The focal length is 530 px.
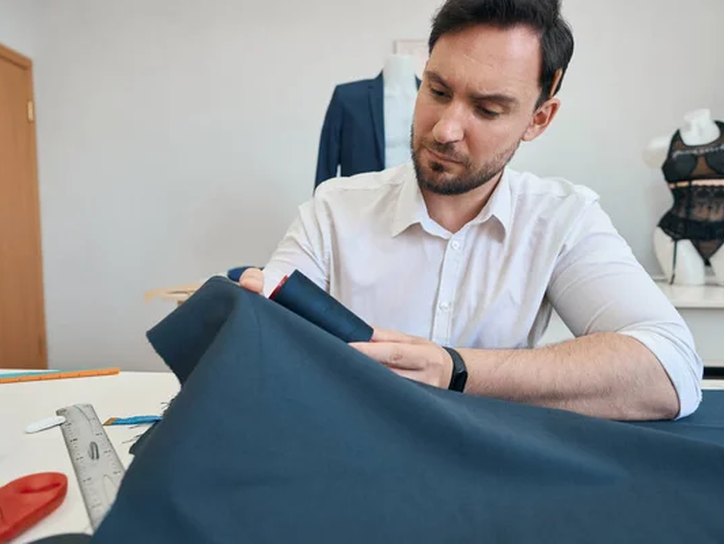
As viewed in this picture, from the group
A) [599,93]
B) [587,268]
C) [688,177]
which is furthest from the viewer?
[599,93]

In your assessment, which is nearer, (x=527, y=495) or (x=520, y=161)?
(x=527, y=495)

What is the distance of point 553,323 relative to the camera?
1899mm

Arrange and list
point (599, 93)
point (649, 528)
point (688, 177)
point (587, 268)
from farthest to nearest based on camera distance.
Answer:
point (599, 93), point (688, 177), point (587, 268), point (649, 528)

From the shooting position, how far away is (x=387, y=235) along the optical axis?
1100 mm

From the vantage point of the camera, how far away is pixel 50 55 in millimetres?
2742

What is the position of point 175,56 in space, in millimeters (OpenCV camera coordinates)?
(-930, -1075, 2658)

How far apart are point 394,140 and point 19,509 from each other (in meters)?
1.70

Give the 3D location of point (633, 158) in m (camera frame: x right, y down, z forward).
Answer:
(1.25, -0.52, 2.46)

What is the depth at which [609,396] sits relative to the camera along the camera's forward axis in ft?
2.59

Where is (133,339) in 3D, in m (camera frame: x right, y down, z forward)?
(-1.24, 0.37, 2.89)

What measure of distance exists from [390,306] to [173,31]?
223cm

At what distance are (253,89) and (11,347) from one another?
5.81 feet

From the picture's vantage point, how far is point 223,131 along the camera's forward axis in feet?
8.79

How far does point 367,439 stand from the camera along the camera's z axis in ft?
1.70

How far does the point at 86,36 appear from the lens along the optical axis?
2.70 metres

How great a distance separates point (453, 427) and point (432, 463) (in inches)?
1.6

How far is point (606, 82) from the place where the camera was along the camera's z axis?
2446 mm

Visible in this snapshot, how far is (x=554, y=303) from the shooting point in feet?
3.53

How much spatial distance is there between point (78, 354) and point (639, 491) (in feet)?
9.95

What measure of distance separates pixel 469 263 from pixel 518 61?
380mm

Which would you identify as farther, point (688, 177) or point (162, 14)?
point (162, 14)

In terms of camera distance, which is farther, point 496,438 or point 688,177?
point 688,177
